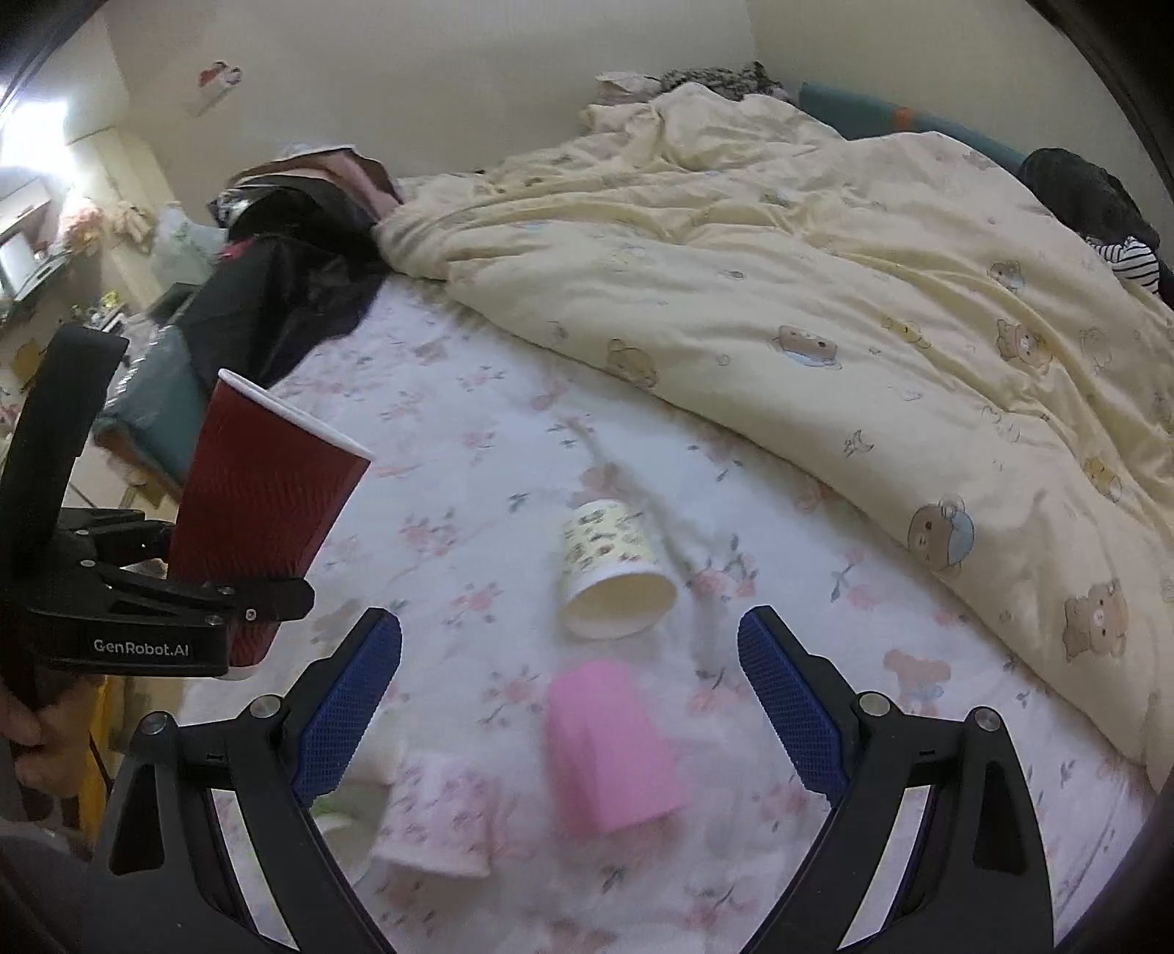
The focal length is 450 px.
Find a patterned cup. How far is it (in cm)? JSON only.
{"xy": [613, 569], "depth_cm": 24.9}
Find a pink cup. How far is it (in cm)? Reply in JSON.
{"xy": [613, 748], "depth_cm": 19.8}
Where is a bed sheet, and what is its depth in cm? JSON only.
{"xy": [469, 410], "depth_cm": 45.7}
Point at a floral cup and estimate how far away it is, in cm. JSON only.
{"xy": [439, 815], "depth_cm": 18.9}
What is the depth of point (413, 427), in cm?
45.9
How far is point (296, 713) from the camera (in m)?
0.07
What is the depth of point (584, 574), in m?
0.26
